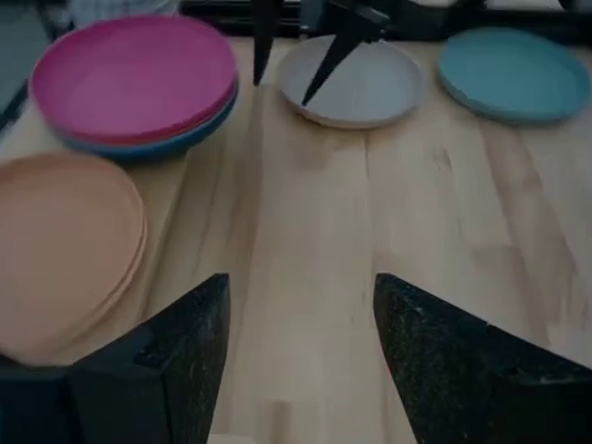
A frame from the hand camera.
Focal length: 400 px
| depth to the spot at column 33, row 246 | 30 cm |
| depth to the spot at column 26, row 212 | 32 cm |
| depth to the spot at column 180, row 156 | 38 cm |
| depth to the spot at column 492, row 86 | 53 cm |
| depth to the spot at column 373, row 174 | 44 cm |
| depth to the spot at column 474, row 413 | 7 cm |
